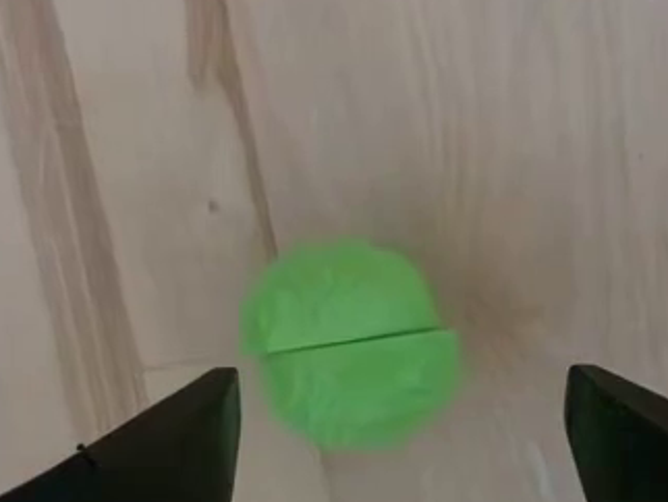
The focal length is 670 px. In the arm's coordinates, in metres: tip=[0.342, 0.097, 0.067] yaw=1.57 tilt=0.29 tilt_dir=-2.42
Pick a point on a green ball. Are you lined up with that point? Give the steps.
Green ball: pixel (355, 347)
Going straight down, the gripper lands at: (417, 343)
Offset right in the picture ≈ -0.013 m
Offset up in the picture ≈ -0.002 m
Picture right, in the arm's axes = (cos(yaw), sin(yaw)) = (cos(1.57), sin(1.57)) = (0.001, 1.000)
Picture up, in the arm's axes = (-sin(yaw), cos(yaw)) = (-1.000, 0.001)
Move = offset right × picture right + offset up × picture up = -0.013 × (0.001, 1.000) + (-0.002) × (-1.000, 0.001) = (0.002, -0.013) m
New position = tip + move = (0.342, 0.097) + (0.002, -0.013) = (0.344, 0.084) m
Length of the move = √(0.002² + (-0.013)²) = 0.013 m
Lined up (within 0.02 m)? 0.013 < 0.02, so yes
